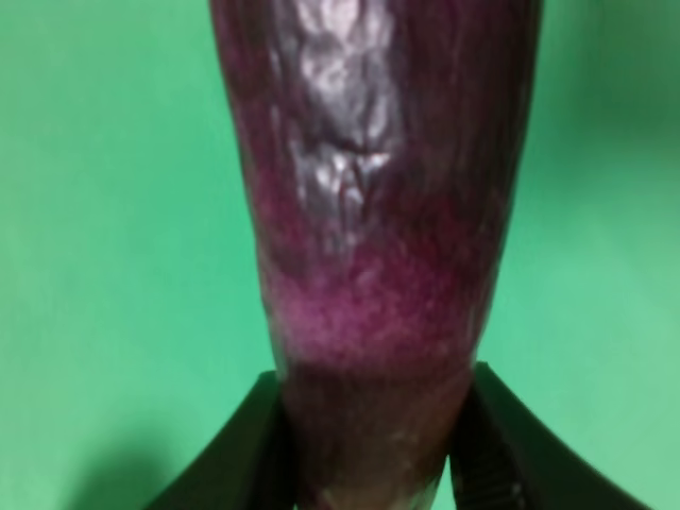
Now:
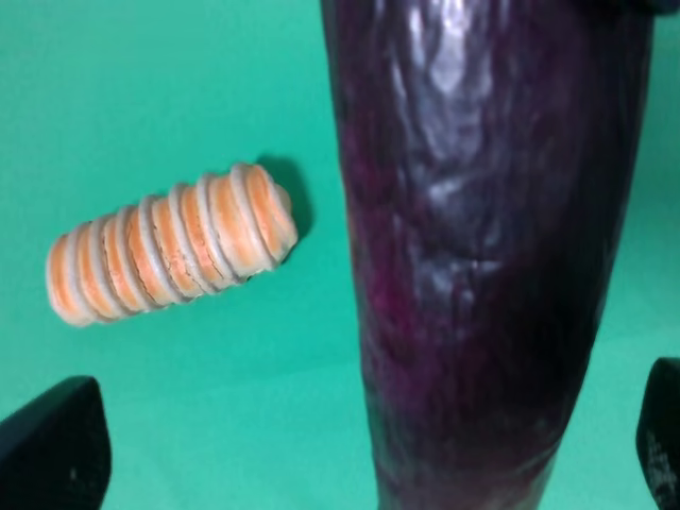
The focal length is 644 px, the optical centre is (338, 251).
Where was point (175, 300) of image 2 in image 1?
out of view
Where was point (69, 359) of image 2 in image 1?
out of view
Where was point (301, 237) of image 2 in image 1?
out of view
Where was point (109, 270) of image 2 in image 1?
out of view
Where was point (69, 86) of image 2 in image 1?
out of view
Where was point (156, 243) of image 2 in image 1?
out of view
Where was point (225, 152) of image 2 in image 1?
out of view
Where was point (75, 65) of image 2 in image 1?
out of view
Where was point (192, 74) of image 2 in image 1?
out of view
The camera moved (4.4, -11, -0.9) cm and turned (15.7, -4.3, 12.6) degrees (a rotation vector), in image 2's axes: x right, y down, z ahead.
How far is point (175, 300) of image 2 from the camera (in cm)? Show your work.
Match in image 1: out of view, so can't triangulate
Depth by eye ~ 35.8 cm
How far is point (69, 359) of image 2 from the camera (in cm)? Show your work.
Match in image 1: out of view, so can't triangulate
Depth by eye ~ 40.1 cm
